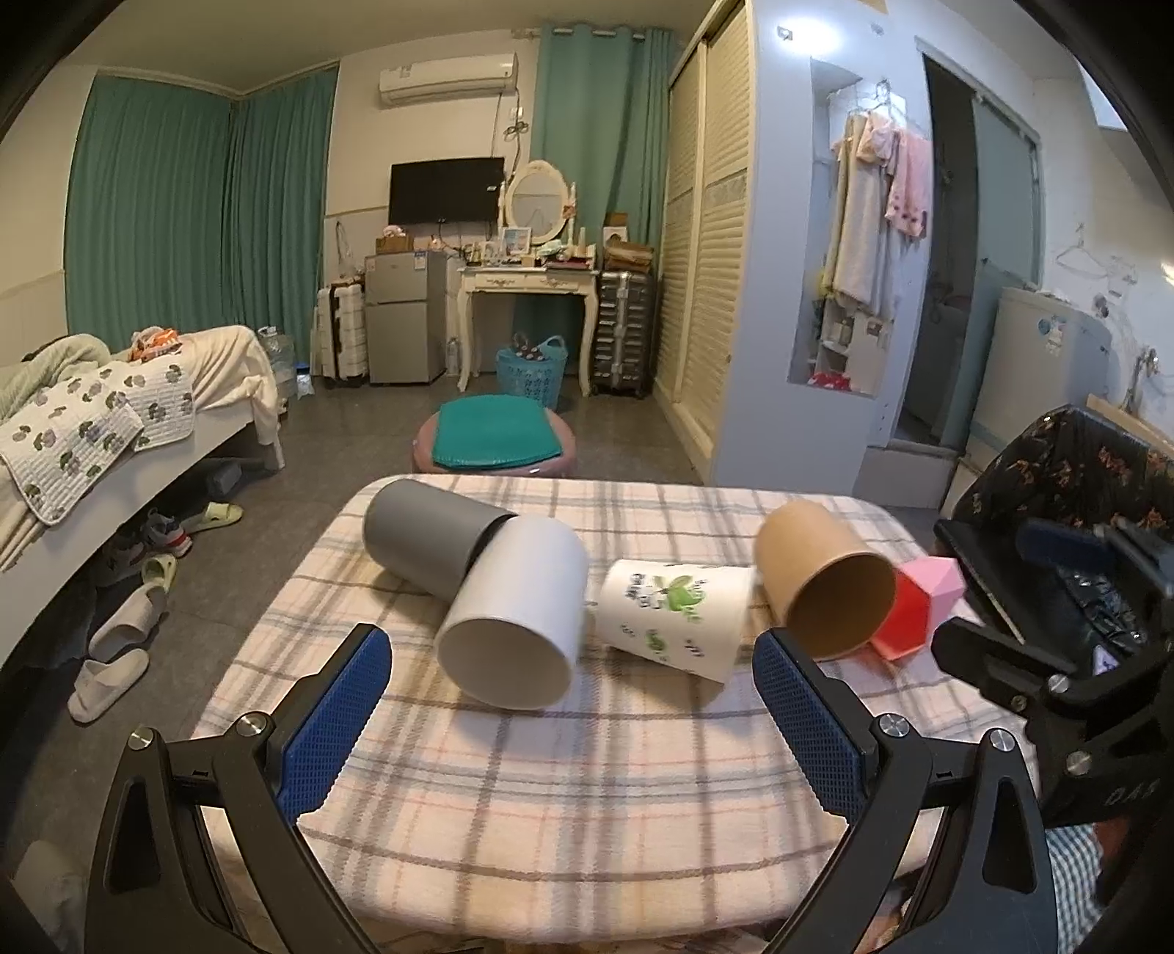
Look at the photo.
Someone says the brown paper cup seen at column 829, row 588 is nearer to the camera than the white cup seen at column 511, row 630. Are they right?
a) no b) yes
Answer: a) no
If the brown paper cup seen at column 829, row 588 slid steadily rightward across the picture while the white cup seen at column 511, row 630 stayed put, would their side-to-side gap shrink at first?
a) no b) yes
Answer: a) no
Putting the white cup seen at column 511, row 630 and the brown paper cup seen at column 829, row 588 in a lunchbox without changing their sideways order in the image, on which side does the white cup seen at column 511, row 630 end up: left or right?
a) right b) left
Answer: b) left
Does the brown paper cup seen at column 829, row 588 fail to be nearer the camera than the white cup seen at column 511, row 630?
a) no b) yes
Answer: b) yes
